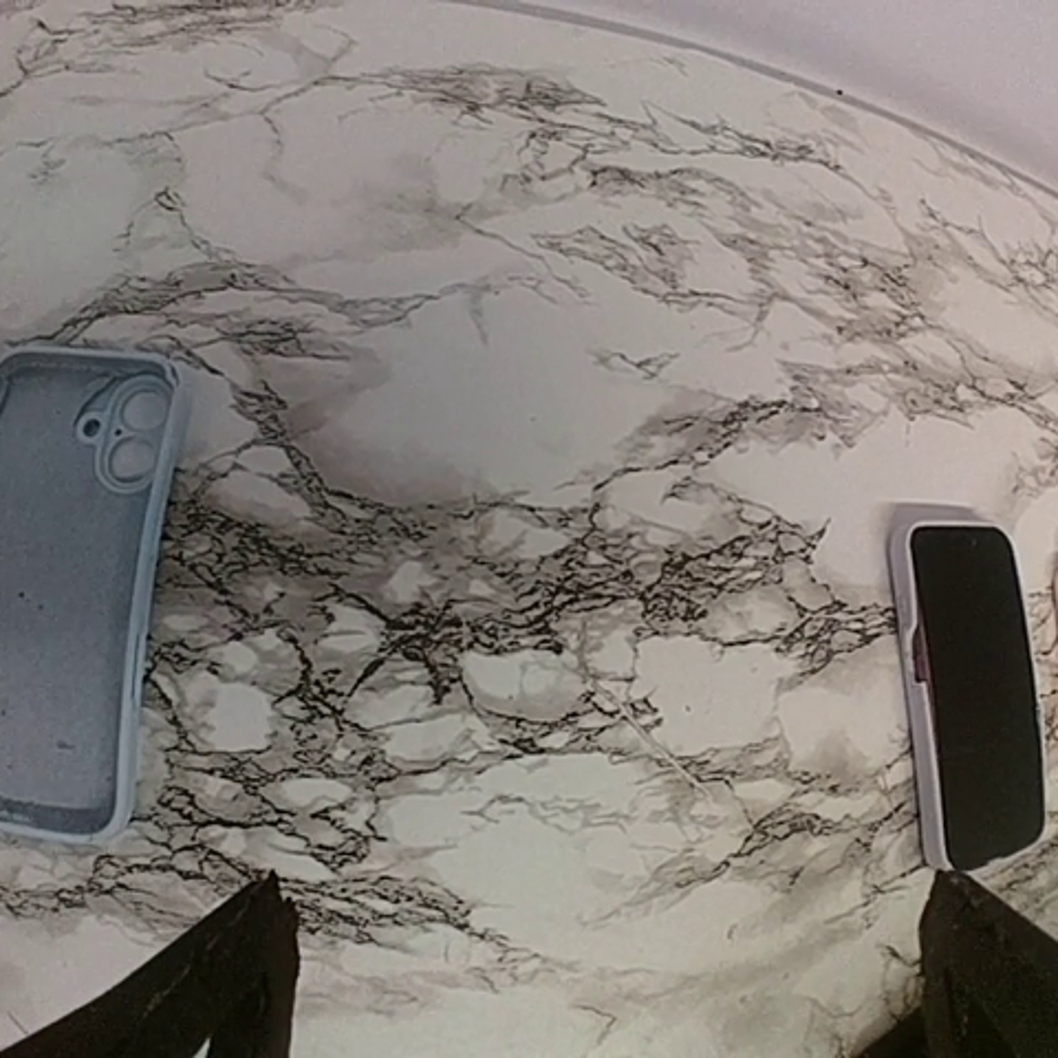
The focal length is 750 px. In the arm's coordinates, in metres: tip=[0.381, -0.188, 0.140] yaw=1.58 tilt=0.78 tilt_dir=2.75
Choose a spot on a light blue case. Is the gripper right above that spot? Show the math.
Light blue case: pixel (45, 563)
Where the gripper would land: (453, 833)
Gap right in the image ≈ -0.133 m
Gap up in the image ≈ 0.073 m
Image right, in the arm's axes = (cos(yaw), sin(yaw)) = (cos(1.58), sin(1.58)) = (-0.009, 1.000)
Image up, in the arm's axes = (-sin(yaw), cos(yaw)) = (-1.000, -0.009)
Move = gap right * image right + gap up * image up = -0.133 * (-0.009, 1.000) + 0.073 * (-1.000, -0.009) = (-0.072, -0.134) m
Goal = tip + move = (0.381, -0.188) + (-0.072, -0.134) = (0.309, -0.322) m
Distance to move = sqrt((-0.072)^2 + (-0.134)^2) = 0.152 m
Lined up (within 0.02 m)? 0.152 >= 0.02, so no
